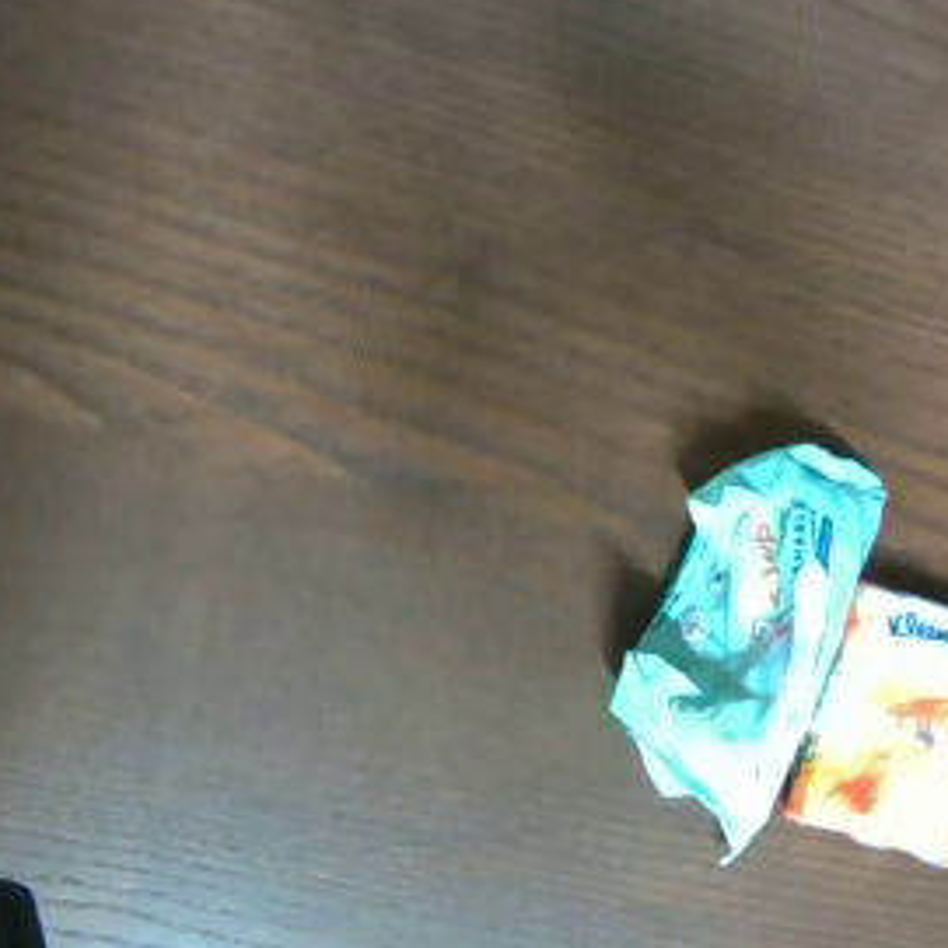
Between the teal packet at x=715, y=704 and the image centre, which has the smaller pixel x-coordinate, the centre or the object?

the centre

In standard image coordinates, is the x value of the teal packet at x=715, y=704 greater than half the image width?

yes

